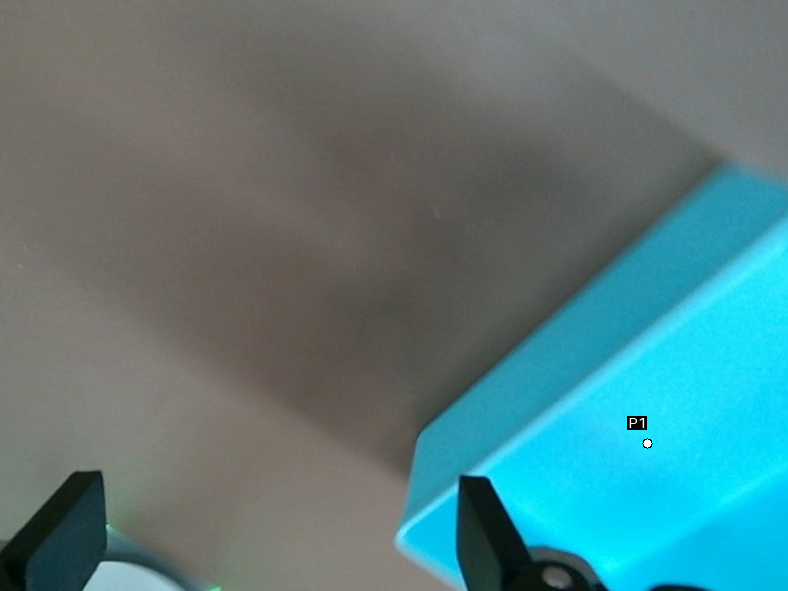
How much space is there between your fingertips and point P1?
39.5 cm
